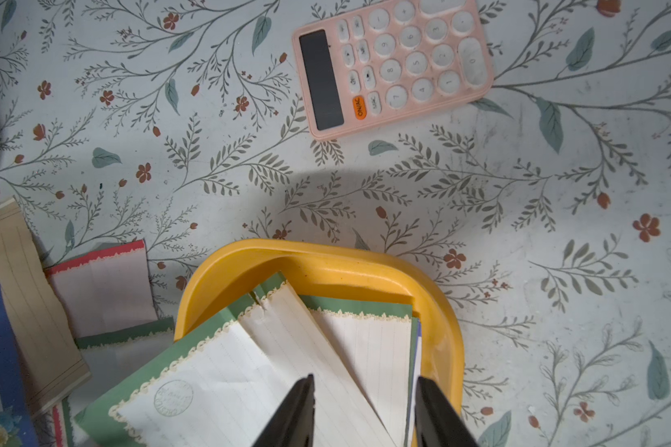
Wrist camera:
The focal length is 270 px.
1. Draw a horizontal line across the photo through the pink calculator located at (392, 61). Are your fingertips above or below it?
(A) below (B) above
(A)
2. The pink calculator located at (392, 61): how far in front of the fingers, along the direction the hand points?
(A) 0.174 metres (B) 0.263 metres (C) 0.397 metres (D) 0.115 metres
(A)
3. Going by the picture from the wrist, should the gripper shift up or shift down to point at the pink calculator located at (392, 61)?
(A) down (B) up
(B)
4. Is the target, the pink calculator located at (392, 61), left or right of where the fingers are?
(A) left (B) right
(B)
